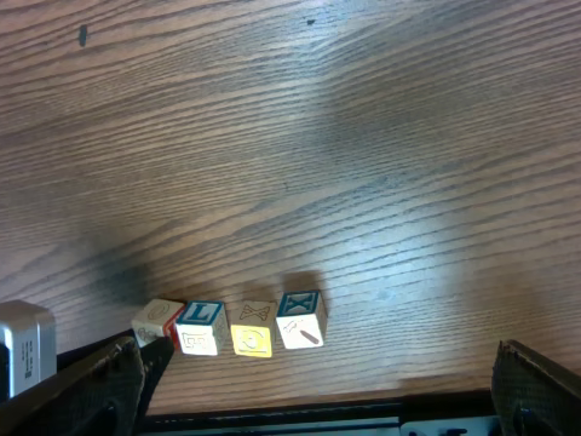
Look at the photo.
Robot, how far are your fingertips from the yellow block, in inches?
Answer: 8.5 inches.
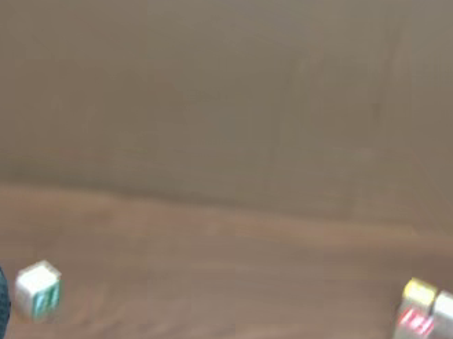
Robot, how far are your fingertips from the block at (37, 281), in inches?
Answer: 15.3 inches.
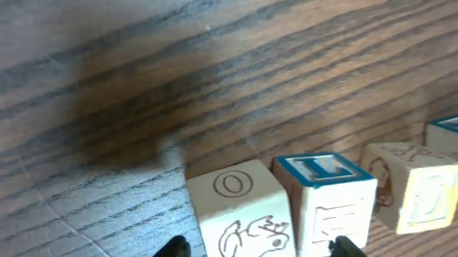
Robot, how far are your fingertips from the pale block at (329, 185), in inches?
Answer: 1.4 inches.
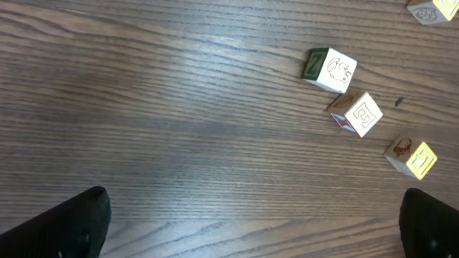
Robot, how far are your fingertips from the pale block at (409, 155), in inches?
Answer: 9.4 inches.
